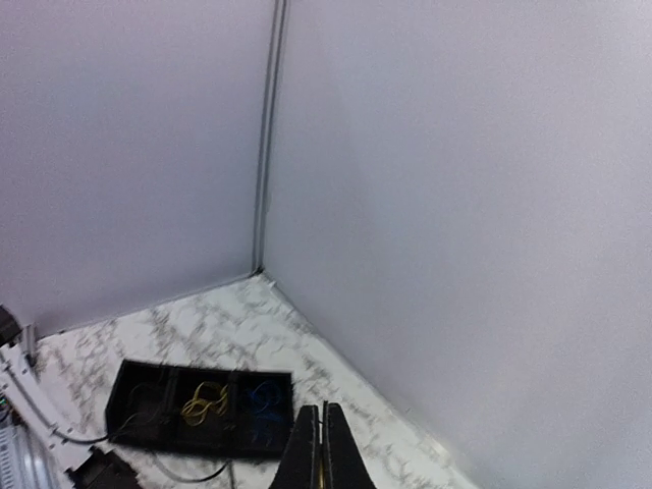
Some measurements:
Depth of the surface at 195,336 minus depth of the blue coil located at 263,402 in centimeters? Leave out the unit.
=> 14.1
is the yellow coil located at 200,405 closer than 90 centimeters to the camera
=> Yes
does the camera sit more than 40 centimeters from the surface at 174,238
=> Yes
Estimate the distance between the camera and the surface at 277,392. (Unit: centimeters) Leave out the unit.
=> 69.8
How far away from the viewer does the surface at 595,324 sit in centimeters? Leave out the unit.
=> 38.3
Looking at this photo, what's the depth of the surface at 306,403 in centimeters? Leave out the unit.
=> 71.3
I want to know how far the surface at 553,422 is from the camera. (Unit: centimeters) Leave out the unit.
=> 44.4
depth of the surface at 587,215
(Unit: centimeters) Leave out the unit.
=> 37.7
